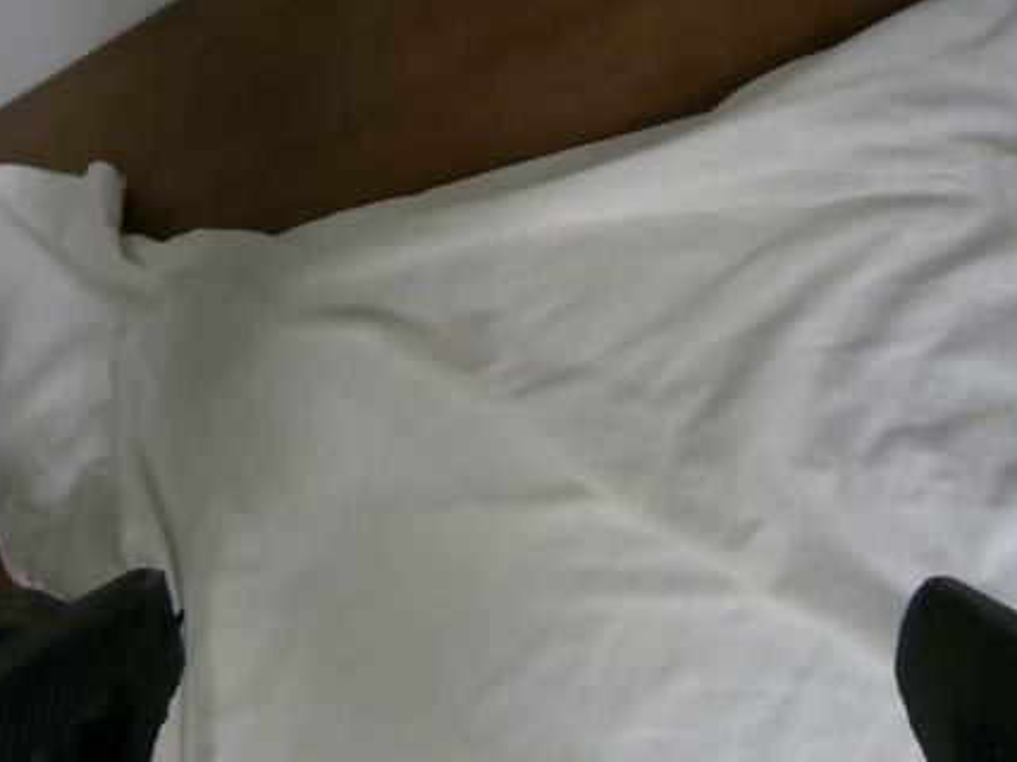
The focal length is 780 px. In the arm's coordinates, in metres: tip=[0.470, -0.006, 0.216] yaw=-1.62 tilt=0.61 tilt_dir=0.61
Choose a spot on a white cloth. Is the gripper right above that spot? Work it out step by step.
White cloth: at (550, 438)
Going straight down, the gripper lands at: (766, 443)
Offset right in the picture ~ -0.090 m
Offset up in the picture ~ -0.002 m
Picture right, in the arm's axes = (cos(yaw), sin(yaw)) = (cos(-1.62), sin(-1.62)) = (-0.049, -0.999)
Picture up, in the arm's axes = (-sin(yaw), cos(yaw)) = (0.999, -0.049)
Move = offset right * picture right + offset up * picture up = -0.090 * (-0.049, -0.999) + (-0.002) * (0.999, -0.049) = (0.002, 0.090) m
Goal = tip + move = (0.470, -0.006) + (0.002, 0.090) = (0.472, 0.084) m
Length of the move = sqrt(0.002**2 + 0.090**2) = 0.090 m
Lined up (within 0.02 m)? 0.090 >= 0.02, so no
